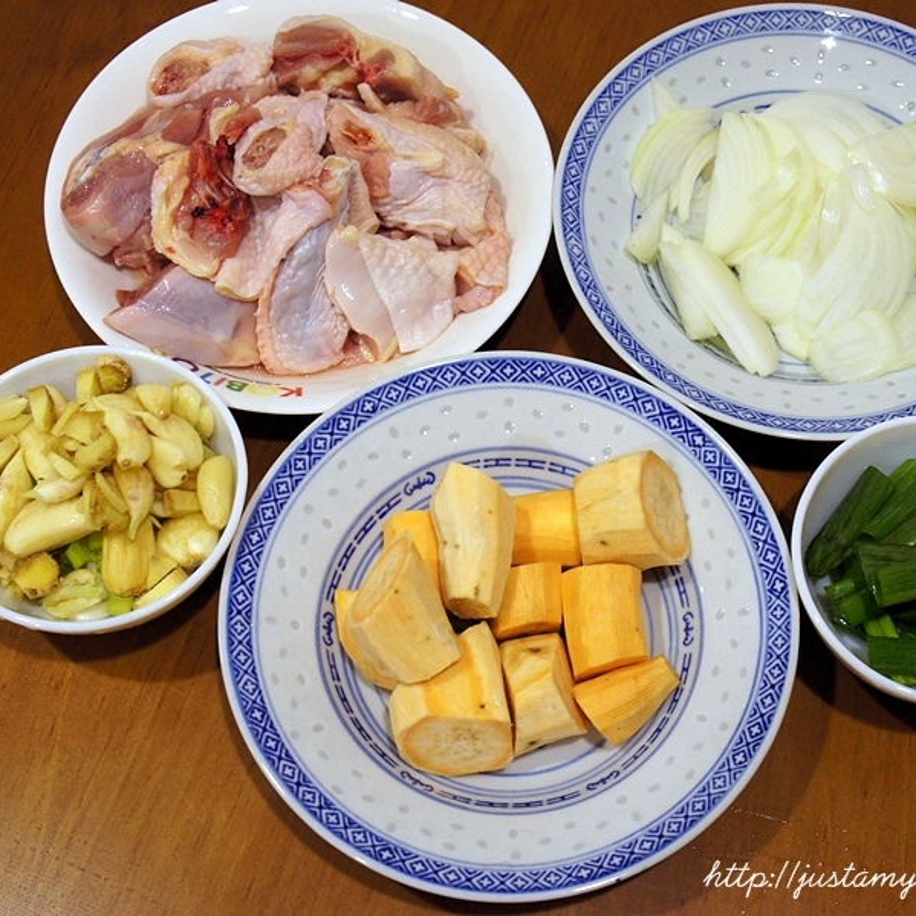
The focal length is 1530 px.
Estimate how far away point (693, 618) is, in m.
0.588
